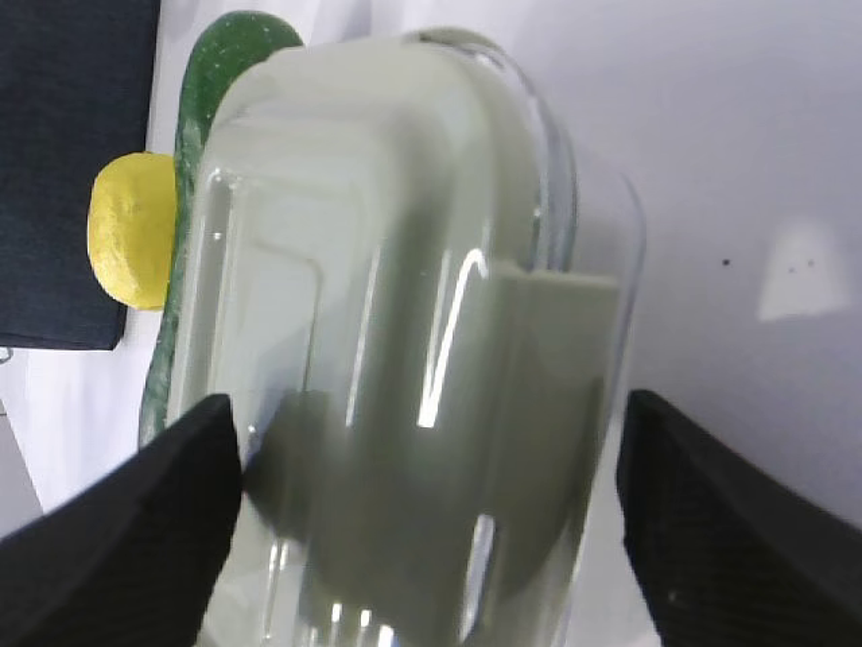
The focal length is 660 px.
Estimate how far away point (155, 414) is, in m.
0.21
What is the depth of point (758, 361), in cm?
10.8
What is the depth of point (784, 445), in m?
0.10
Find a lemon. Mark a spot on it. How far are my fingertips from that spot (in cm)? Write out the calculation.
Where the fingertips would meet: at (427, 437), depth ~ 12.1 cm
Lemon: at (132, 201), depth ~ 26.9 cm
Forward = object depth - fingertip depth = 26.9 - 12.1 = 14.8 cm
Right of the fingertips ~ -12.1 cm
Down from the fingertips ~ -6.5 cm
Straight-line distance = sqrt(forward**2 + right**2 + down**2) = sqrt(14.8**2 + (-12.1)**2 + (-6.5)**2) = 20.2 cm
